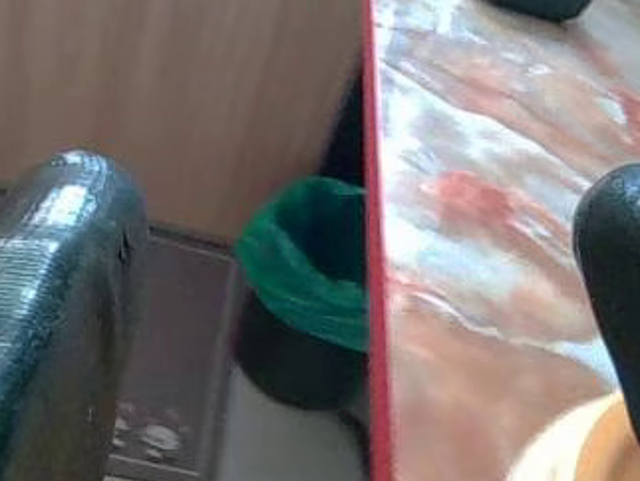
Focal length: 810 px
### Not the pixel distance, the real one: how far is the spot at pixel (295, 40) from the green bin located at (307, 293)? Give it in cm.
Around 37.3 cm.

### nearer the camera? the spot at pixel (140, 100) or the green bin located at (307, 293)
The green bin located at (307, 293).

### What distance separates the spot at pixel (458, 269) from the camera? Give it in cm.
Around 30.9 cm.

